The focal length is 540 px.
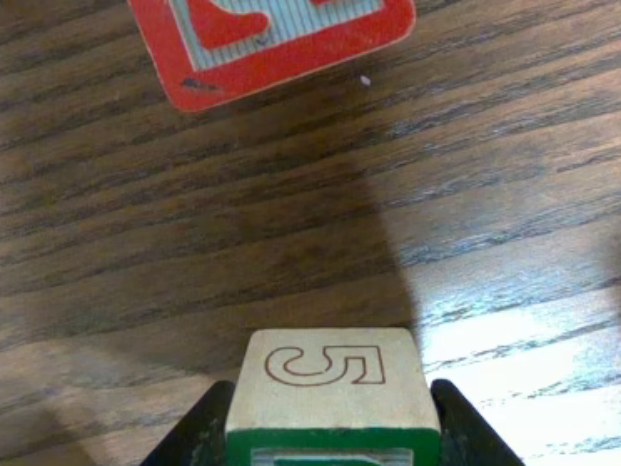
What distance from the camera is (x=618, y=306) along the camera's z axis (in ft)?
0.33

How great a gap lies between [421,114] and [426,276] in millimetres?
30

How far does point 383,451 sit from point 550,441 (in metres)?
0.05

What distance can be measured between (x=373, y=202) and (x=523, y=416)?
0.05m

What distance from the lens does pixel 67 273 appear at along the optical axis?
102 millimetres

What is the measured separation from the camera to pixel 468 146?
0.307 feet

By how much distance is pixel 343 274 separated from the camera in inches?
3.96

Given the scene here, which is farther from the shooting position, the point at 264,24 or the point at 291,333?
the point at 291,333

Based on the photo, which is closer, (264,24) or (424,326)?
(264,24)

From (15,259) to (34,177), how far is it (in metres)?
0.02

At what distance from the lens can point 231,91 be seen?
62 millimetres

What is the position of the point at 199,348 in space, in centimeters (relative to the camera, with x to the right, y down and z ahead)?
(-2.1, 2.2, 10.6)

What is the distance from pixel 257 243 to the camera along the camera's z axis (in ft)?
0.33

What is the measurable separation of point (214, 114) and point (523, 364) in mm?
75

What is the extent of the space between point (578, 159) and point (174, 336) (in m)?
0.08

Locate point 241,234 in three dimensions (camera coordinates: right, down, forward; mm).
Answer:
(-13, 0, 99)

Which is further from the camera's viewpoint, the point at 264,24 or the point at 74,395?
the point at 74,395

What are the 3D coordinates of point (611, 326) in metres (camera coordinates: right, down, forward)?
(0.057, 0.018, 0.102)

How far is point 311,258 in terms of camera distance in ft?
0.33

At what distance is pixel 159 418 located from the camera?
0.11 metres

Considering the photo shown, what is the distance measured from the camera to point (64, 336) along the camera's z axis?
0.11 metres
